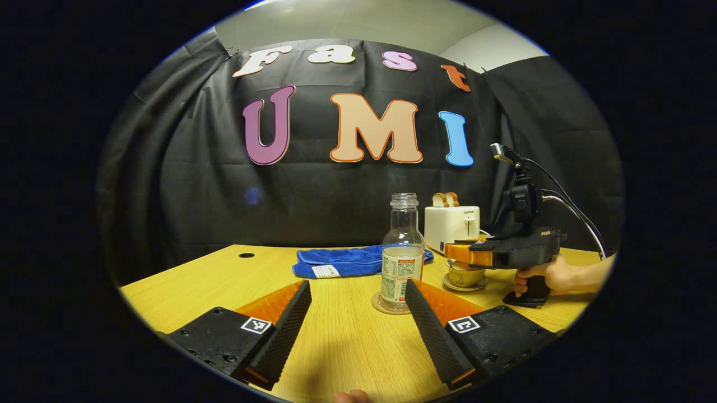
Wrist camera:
(1) Between pixel [255, 119] and the bottle at [403, 254], which is at greater depth?
A) the bottle at [403, 254] B) pixel [255, 119]
Solution: B) pixel [255, 119]
(2) Please identify which of the coaster at [378, 305] and pixel [238, 275] is nearest the camera.
A) pixel [238, 275] B) the coaster at [378, 305]
Solution: B) the coaster at [378, 305]
(3) From the camera, how far is pixel [354, 117]?
A) 76.6cm B) 150.7cm C) 54.7cm D) 107.5cm
Solution: C) 54.7cm
(4) Does the cup at [464, 275] sit beyond the 35cm mark from the camera?
A) Yes B) No
Solution: B) No
